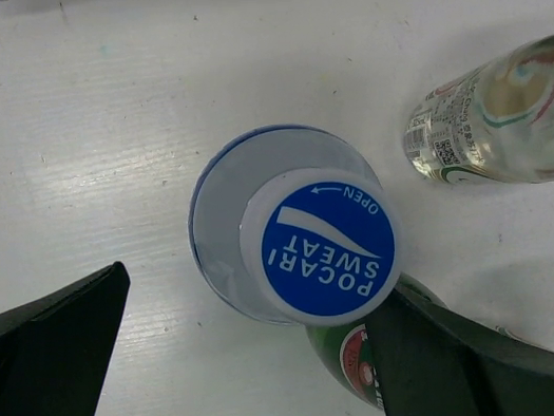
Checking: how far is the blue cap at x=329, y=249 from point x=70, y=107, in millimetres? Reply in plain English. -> The distance is about 248 mm.
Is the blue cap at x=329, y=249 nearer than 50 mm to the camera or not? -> no
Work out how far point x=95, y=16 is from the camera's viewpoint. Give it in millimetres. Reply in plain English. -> Roughly 264 mm.
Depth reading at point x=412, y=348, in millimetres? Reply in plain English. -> The camera is 101 mm from point x=412, y=348.
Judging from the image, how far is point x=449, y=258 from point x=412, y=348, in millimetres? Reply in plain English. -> It's about 216 mm.
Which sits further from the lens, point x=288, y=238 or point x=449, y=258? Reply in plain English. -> Point x=449, y=258, I'd say.
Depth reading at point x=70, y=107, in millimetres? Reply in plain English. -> The camera is 263 mm from point x=70, y=107.
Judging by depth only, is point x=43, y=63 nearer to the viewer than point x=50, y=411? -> no
